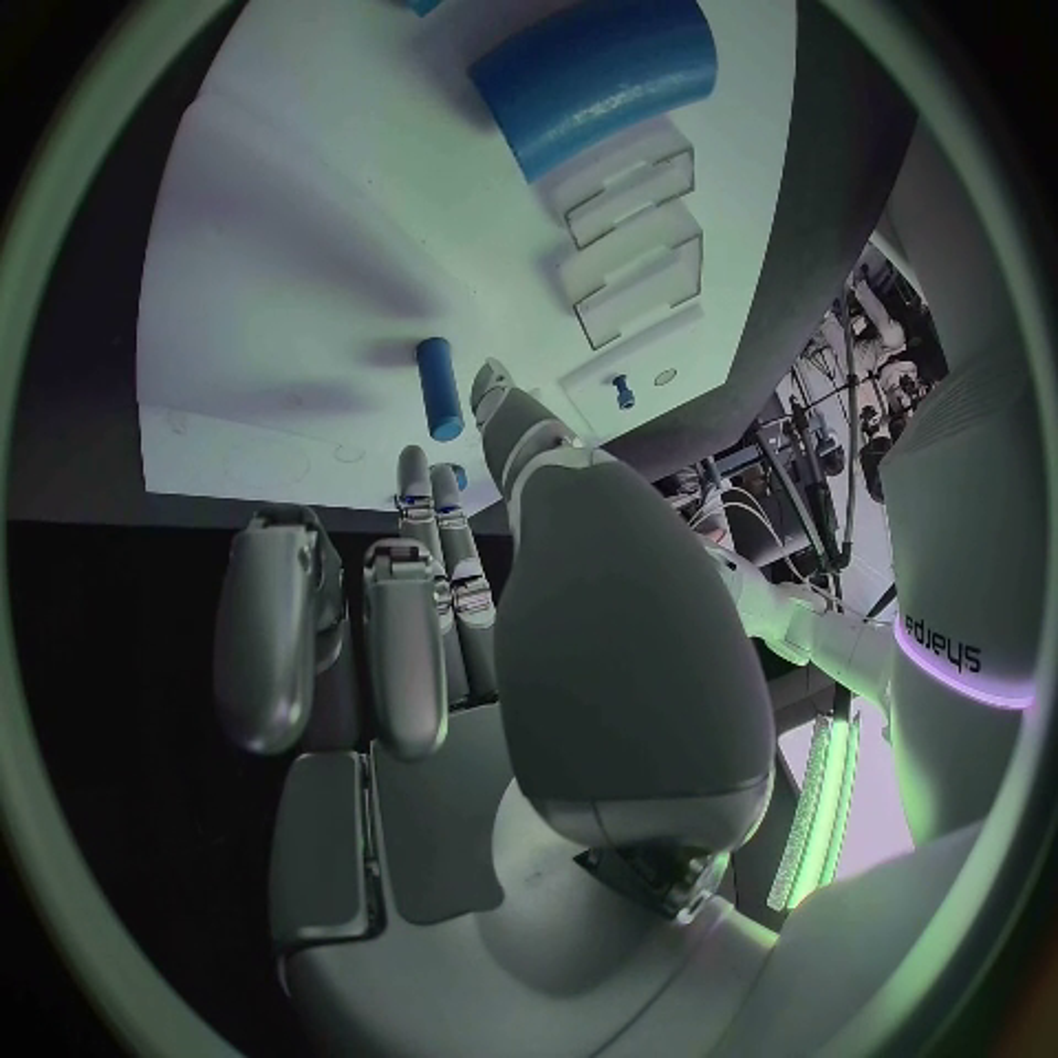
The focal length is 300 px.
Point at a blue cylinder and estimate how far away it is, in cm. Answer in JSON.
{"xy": [435, 353], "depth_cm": 12.5}
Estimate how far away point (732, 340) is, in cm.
20.3
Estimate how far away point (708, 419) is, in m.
0.393
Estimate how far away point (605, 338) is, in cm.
14.3
